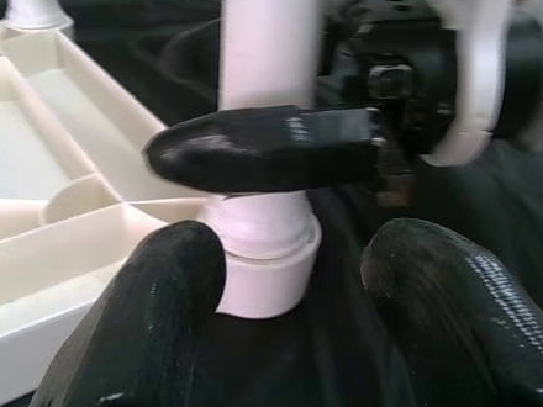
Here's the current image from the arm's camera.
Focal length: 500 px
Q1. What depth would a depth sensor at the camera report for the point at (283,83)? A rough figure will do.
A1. about 17 centimetres

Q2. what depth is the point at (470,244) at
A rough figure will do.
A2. about 8 centimetres

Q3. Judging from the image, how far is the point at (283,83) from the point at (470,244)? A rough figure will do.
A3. about 10 centimetres

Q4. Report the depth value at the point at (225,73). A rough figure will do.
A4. about 18 centimetres

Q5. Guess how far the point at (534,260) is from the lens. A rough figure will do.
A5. about 27 centimetres

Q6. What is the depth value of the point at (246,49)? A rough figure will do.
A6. about 17 centimetres

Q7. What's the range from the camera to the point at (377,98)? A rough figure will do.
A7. about 17 centimetres

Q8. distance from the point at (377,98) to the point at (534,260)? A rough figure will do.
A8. about 15 centimetres

